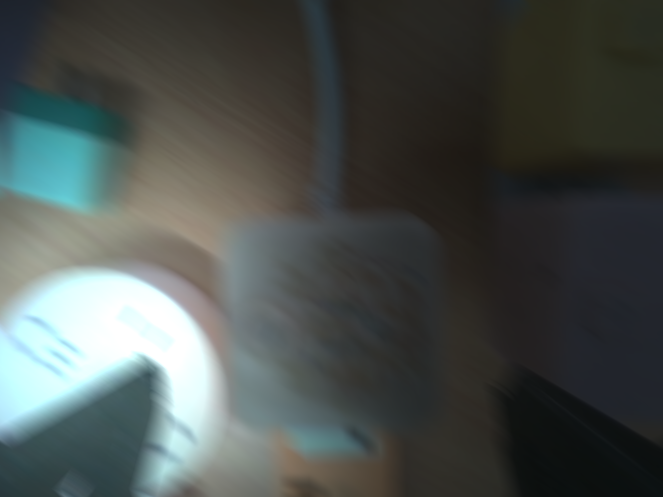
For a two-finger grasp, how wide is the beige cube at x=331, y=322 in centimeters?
5.5cm

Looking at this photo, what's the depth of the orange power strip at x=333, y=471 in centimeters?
16.7cm

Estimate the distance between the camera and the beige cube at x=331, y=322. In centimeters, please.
10.2cm

